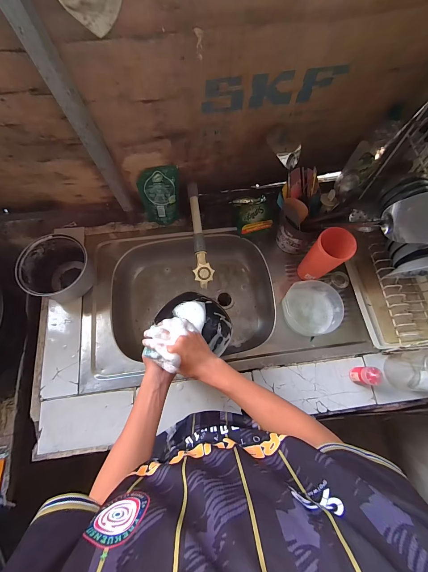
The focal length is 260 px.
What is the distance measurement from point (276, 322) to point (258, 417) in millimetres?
340

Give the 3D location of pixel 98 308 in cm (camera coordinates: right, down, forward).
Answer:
(-33.2, 6.5, 73.0)

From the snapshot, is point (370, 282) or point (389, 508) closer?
point (389, 508)

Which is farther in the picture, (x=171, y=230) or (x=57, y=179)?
(x=171, y=230)

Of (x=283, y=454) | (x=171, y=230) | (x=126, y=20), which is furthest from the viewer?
(x=171, y=230)

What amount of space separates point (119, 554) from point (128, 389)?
0.472 meters

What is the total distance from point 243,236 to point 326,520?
666mm

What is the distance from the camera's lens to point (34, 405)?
2.093 ft

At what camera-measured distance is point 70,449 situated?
61.1 centimetres

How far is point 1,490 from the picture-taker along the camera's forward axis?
2.329 ft

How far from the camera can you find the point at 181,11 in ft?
1.235

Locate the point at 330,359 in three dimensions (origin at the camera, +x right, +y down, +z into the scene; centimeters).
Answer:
(31.1, 19.5, 68.1)

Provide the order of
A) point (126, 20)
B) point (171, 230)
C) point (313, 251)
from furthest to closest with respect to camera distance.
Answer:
point (171, 230)
point (313, 251)
point (126, 20)

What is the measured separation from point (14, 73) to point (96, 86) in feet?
0.417

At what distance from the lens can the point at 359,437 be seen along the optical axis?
85.0 cm

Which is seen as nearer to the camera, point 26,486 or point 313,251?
point 313,251

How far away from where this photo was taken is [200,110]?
544mm

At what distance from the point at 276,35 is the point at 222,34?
0.302 feet

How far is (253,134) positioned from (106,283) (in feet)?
1.872

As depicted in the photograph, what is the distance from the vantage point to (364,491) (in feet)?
0.758

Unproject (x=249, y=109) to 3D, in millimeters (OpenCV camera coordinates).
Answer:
(78, -388, 561)

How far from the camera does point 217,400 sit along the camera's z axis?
64.7cm

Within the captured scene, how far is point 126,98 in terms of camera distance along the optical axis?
49.6 centimetres
